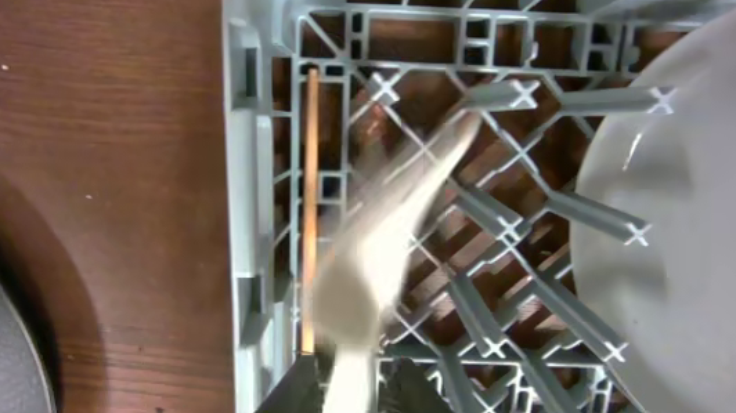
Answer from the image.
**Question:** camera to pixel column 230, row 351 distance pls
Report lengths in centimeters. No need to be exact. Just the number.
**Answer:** 29

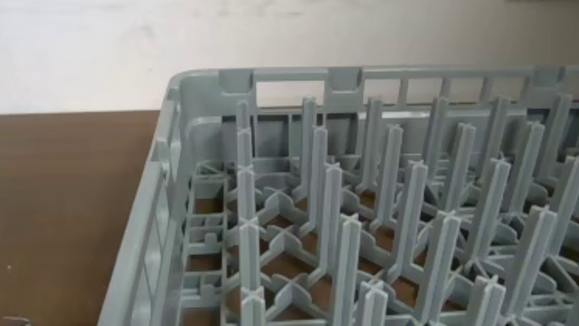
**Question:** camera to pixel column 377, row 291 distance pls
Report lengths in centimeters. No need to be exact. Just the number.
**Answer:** 22

